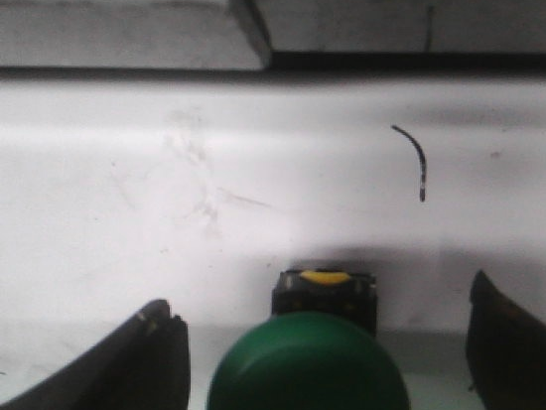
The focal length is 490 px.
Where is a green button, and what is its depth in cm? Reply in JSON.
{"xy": [308, 380], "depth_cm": 8.9}
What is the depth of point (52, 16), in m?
0.084
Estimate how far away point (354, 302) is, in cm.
13.0
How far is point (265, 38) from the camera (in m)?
0.100
